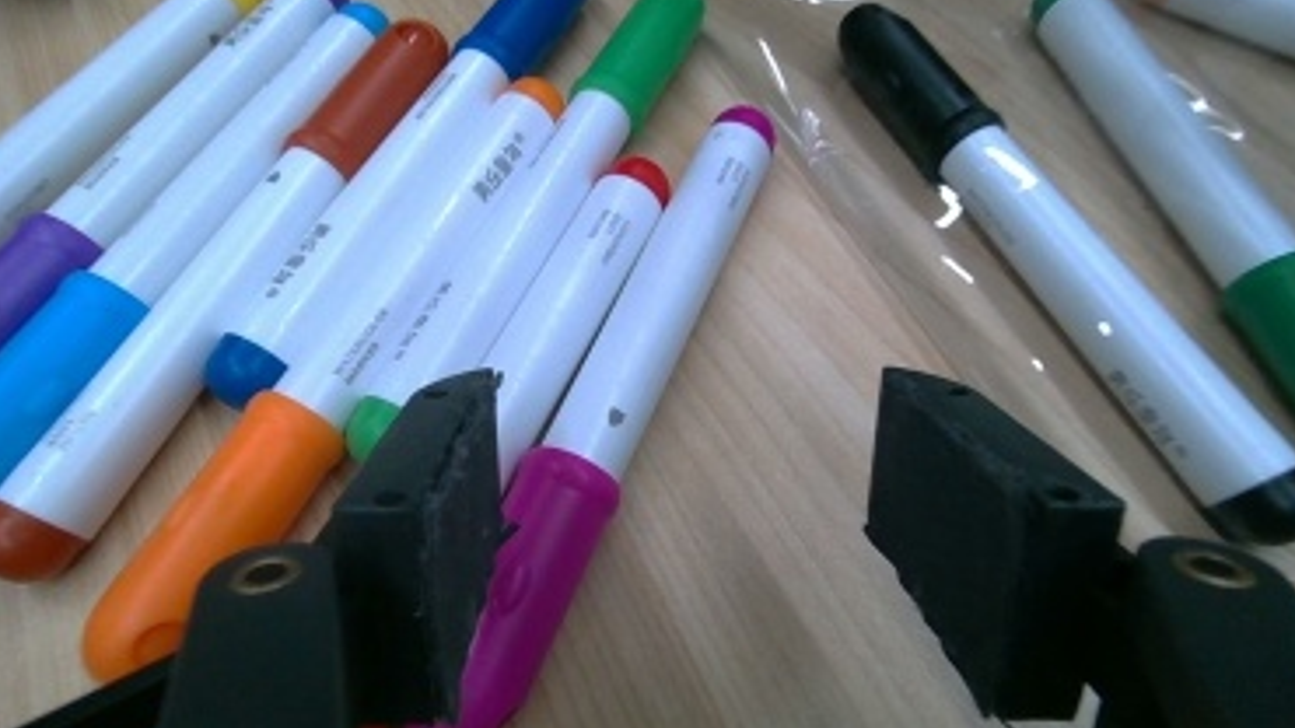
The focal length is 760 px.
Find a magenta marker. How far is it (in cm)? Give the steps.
Position in the image: (565, 495)
Opposite edges: (554, 418), (630, 454)
Span in the image = sqrt((630 - 554)^2 + (454 - 418)^2) = 84 px
Actual span ≈ 1.4 cm
Depth = focal length * actual span / span in the image = 760 * 1.4 / 84 = 12.7 cm
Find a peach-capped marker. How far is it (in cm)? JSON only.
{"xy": [64, 488], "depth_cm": 11.9}
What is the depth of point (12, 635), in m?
0.121
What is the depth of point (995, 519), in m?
0.072
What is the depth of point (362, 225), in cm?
14.3
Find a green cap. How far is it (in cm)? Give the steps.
Position in the image: (642, 57)
Opposite edges: (617, 28), (678, 67)
Span in the image = sqrt((678 - 617)^2 + (67 - 28)^2) = 72 px
Actual span ≈ 1.6 cm
Depth = focal length * actual span / span in the image = 760 * 1.6 / 72 = 16.9 cm
